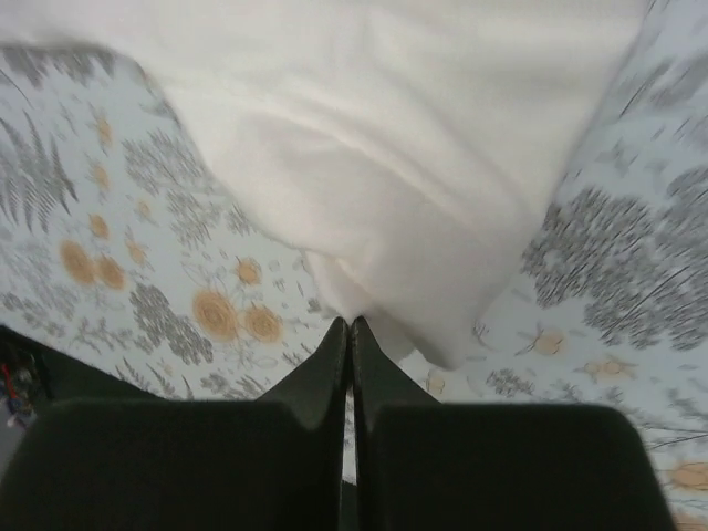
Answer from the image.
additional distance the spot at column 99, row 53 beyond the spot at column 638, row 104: 10.3 cm
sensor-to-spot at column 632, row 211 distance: 17.3 cm
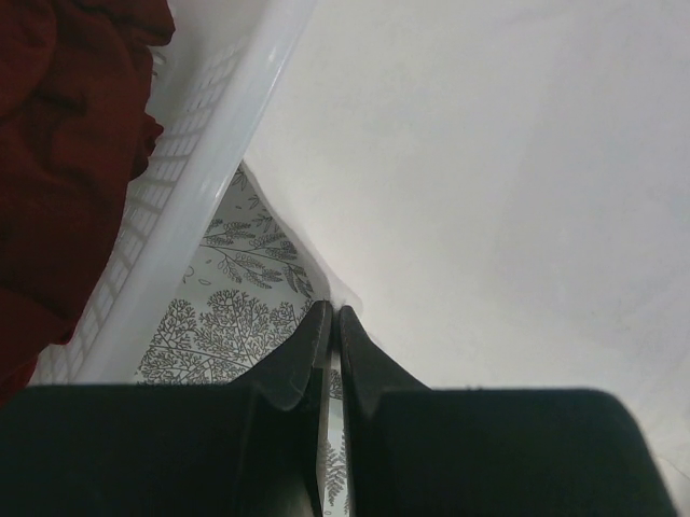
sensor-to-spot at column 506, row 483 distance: 2.9 cm
